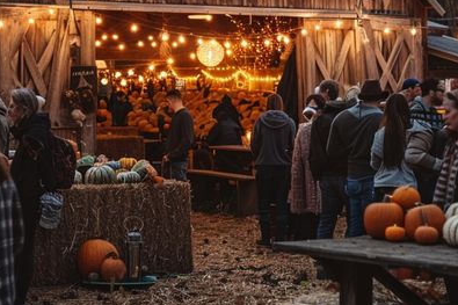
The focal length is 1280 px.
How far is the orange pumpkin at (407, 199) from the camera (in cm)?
742.6
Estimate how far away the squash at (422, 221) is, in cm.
706.2
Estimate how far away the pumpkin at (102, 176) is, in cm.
1324.2
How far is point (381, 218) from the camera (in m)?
7.250
